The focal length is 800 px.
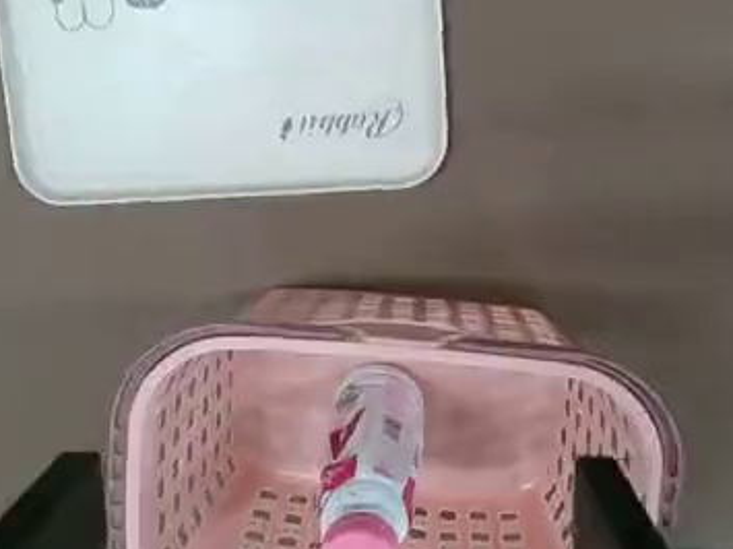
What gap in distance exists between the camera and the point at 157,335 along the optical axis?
1.987 feet

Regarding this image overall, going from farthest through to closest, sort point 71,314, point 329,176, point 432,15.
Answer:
point 71,314, point 329,176, point 432,15

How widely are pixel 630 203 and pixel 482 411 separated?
184 millimetres

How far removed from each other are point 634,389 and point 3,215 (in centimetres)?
45.4

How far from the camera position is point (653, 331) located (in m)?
0.579

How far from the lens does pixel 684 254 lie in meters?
0.564

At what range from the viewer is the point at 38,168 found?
58.0 cm

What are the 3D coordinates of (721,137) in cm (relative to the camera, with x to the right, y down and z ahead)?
(24.6, -9.5, 54.2)

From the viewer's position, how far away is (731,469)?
60.2 cm

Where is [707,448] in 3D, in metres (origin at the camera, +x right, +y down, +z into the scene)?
(0.253, 0.129, 0.599)

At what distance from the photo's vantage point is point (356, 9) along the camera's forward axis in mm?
535

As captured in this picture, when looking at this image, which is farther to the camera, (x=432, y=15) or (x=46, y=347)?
(x=46, y=347)

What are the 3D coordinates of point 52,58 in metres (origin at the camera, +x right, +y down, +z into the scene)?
(-0.222, -0.153, 0.559)

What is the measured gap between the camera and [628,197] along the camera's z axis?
1.826 feet

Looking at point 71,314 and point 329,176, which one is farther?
point 71,314

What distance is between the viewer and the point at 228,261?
0.588 meters

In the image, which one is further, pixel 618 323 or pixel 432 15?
pixel 618 323

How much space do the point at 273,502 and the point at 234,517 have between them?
36 millimetres

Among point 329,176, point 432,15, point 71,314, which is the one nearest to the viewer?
point 432,15

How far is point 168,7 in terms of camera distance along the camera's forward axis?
0.544 meters

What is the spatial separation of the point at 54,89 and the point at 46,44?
1.26 inches

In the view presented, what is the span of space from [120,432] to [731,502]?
448mm

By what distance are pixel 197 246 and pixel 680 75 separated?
36.1 cm
